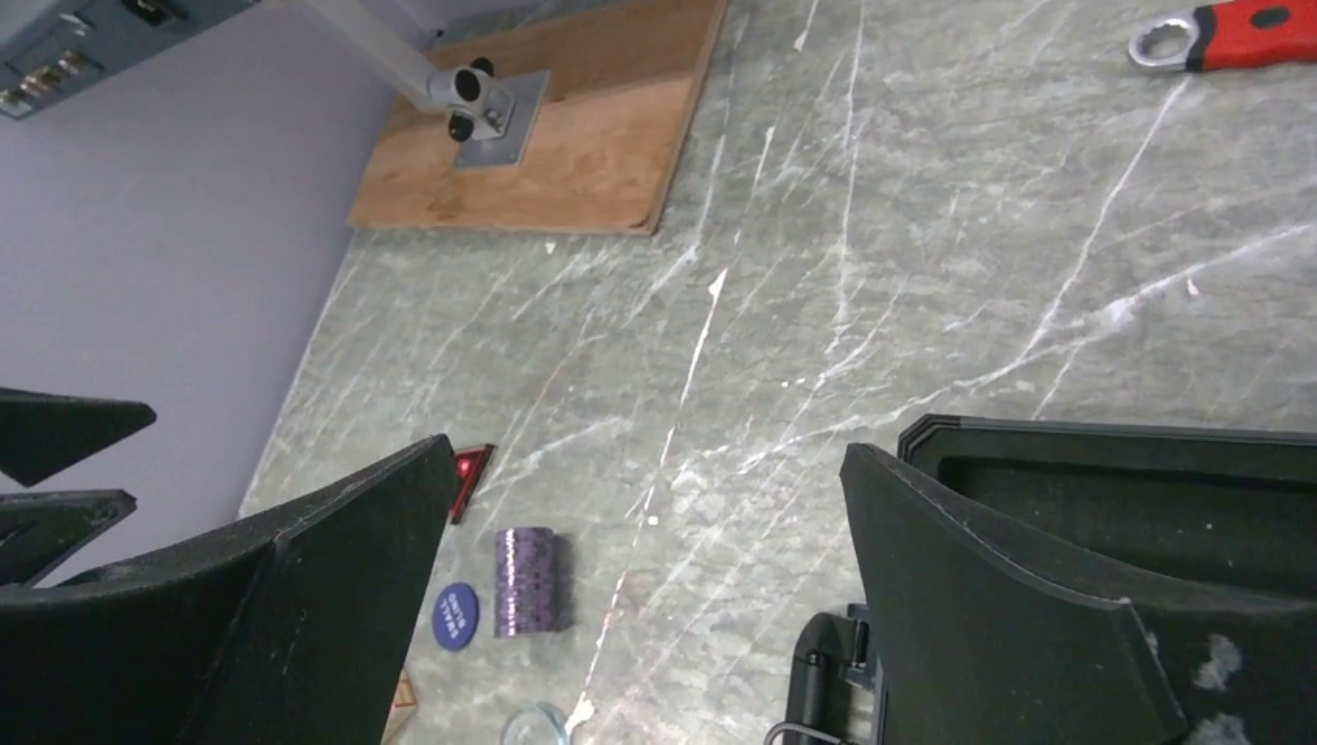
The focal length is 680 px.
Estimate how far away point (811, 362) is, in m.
0.409
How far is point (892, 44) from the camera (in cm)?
44.6
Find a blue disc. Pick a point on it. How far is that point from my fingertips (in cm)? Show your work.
Where the fingertips would meet: pixel (644, 454), depth ≈ 14.9 cm
Blue disc: pixel (454, 620), depth ≈ 50.0 cm
Forward = object depth - fingertip depth = 50.0 - 14.9 = 35.1 cm
Right of the fingertips ≈ -15.5 cm
Down from the fingertips ≈ 16.8 cm
Straight-line distance = √(forward² + right² + down²) = √(35.1² + (-15.5)² + 16.8²) = 41.9 cm
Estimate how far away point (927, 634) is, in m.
0.099
